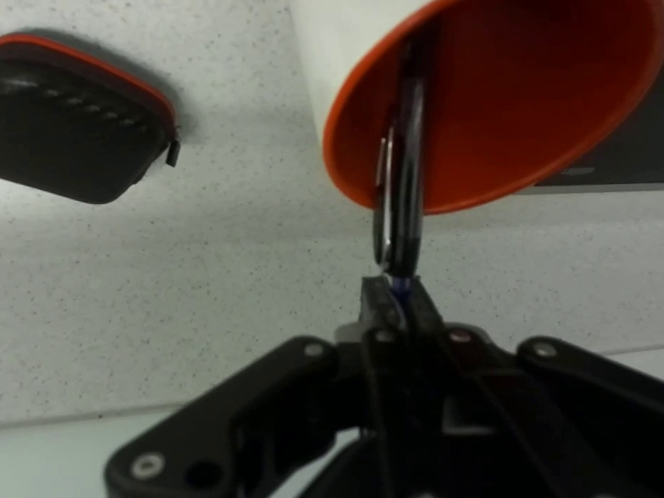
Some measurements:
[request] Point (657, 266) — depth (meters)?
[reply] 0.411 m.
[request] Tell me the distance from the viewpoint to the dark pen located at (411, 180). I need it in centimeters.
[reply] 14.7 cm.
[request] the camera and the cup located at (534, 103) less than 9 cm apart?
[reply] No.
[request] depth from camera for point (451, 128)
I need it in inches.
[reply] 6.7 in.
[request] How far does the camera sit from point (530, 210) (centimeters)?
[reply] 38.0 cm.
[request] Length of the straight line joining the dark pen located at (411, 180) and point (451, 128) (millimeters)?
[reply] 36 mm.
